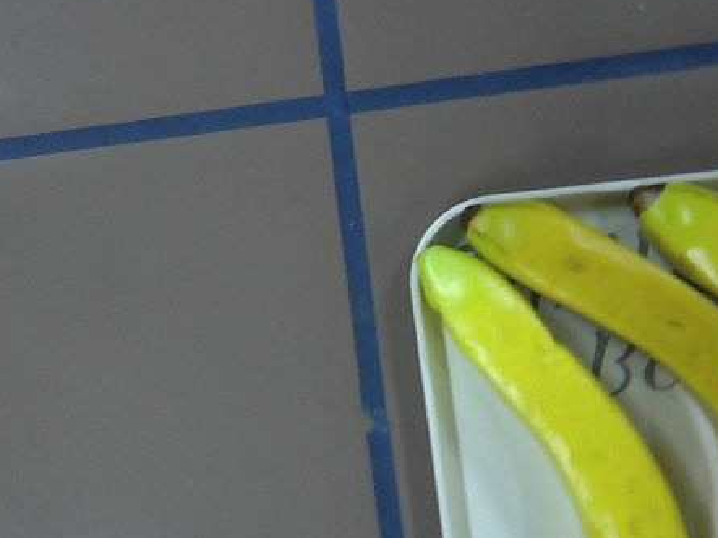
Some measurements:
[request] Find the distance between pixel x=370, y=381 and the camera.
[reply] Maybe 31.8 cm.
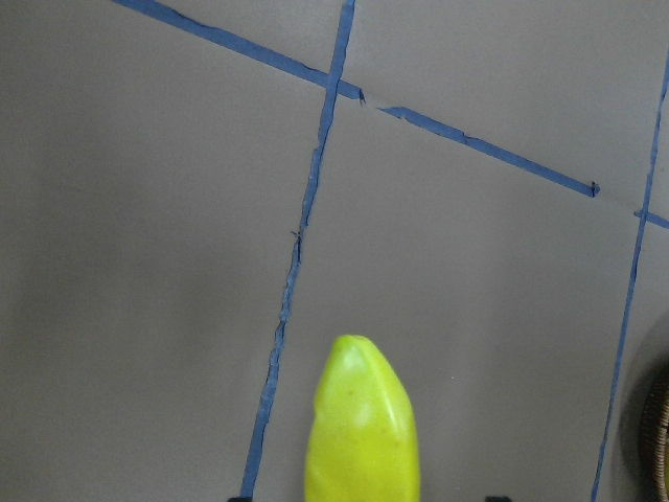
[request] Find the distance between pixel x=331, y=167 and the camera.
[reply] Maybe 34.7 cm.
